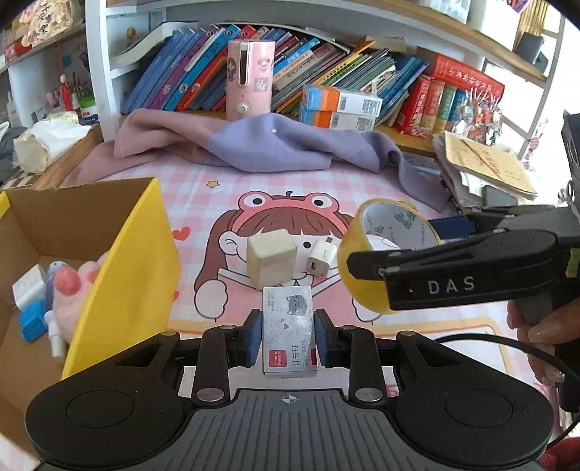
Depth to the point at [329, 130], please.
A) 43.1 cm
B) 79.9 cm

A) 43.1 cm

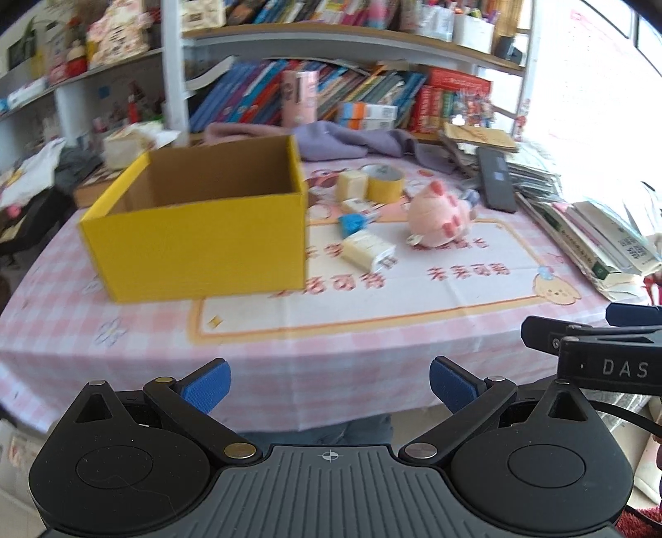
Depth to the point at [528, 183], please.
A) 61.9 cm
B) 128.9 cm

A) 61.9 cm

